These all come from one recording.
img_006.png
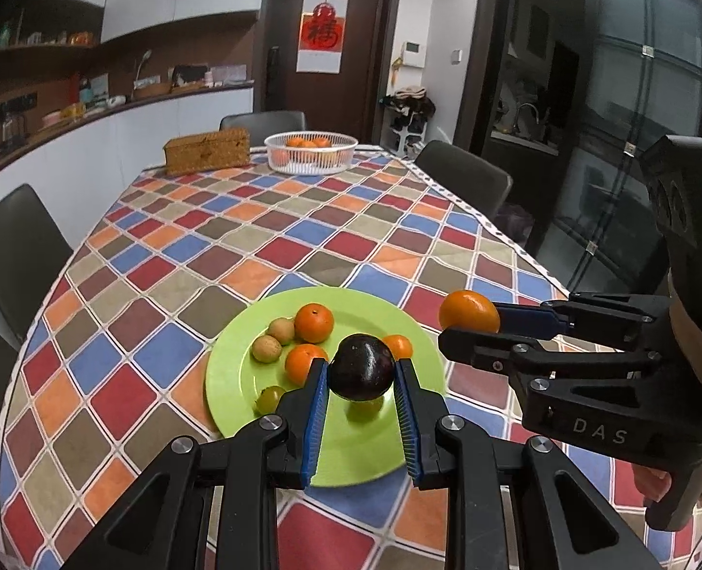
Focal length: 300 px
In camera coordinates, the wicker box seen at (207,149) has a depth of seventy-one centimetres.
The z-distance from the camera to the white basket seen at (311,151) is sixty-seven centimetres.
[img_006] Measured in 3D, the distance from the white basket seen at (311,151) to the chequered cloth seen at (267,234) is thirty-one centimetres.
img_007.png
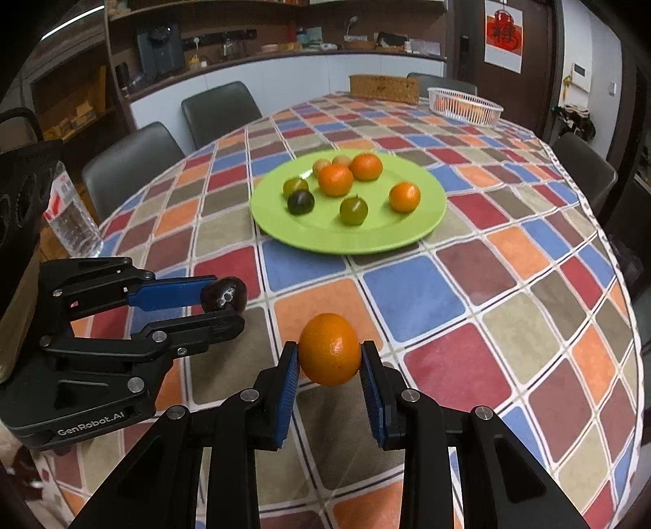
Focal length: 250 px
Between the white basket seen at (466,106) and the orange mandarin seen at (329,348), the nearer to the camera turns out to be the orange mandarin.
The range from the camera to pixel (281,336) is eighteen centimetres.
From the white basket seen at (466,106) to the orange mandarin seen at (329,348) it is eighty-two centimetres.
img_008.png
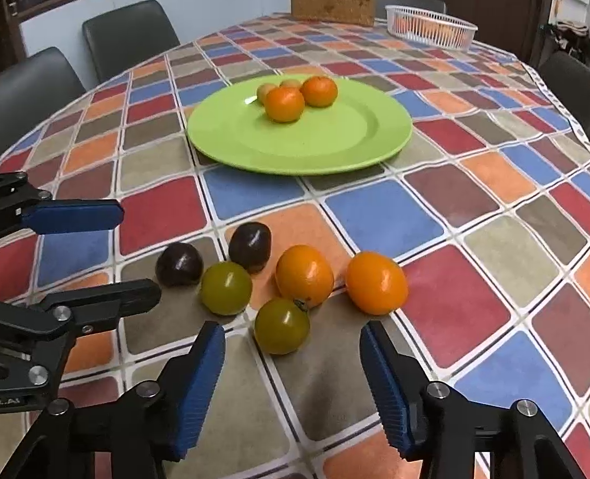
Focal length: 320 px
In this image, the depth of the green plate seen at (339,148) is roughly twenty-eight centimetres.
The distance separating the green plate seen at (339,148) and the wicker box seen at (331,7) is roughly seventy-nine centimetres.
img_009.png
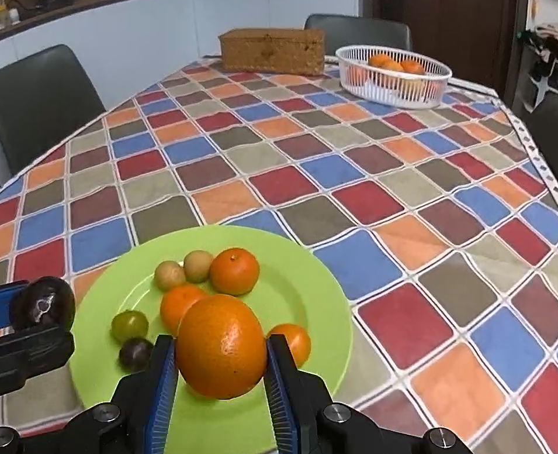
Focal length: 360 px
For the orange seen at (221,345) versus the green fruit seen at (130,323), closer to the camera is the orange.
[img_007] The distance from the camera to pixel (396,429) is six centimetres.
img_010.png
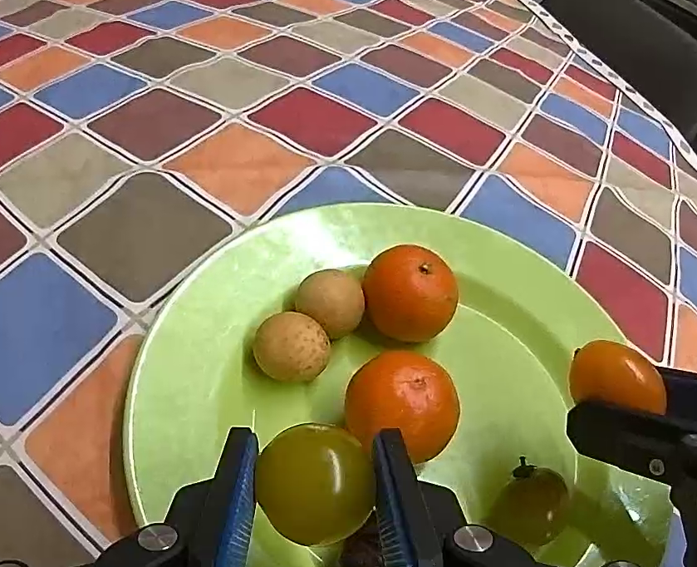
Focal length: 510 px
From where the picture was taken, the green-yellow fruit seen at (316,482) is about ten centimetres away.
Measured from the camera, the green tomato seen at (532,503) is sixteen centimetres away.
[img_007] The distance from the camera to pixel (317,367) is ten centimetres.
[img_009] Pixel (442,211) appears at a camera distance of forty-one centimetres.
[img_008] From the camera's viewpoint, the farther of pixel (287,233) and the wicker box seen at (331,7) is the wicker box seen at (331,7).
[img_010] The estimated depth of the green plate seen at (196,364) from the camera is eighteen centimetres.
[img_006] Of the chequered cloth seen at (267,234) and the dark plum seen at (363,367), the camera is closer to the dark plum.
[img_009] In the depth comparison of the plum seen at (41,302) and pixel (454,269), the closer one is the plum seen at (41,302).
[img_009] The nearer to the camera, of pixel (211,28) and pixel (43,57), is pixel (43,57).
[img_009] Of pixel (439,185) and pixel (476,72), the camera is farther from pixel (476,72).
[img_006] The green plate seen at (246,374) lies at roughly twenty-six centimetres from the camera.
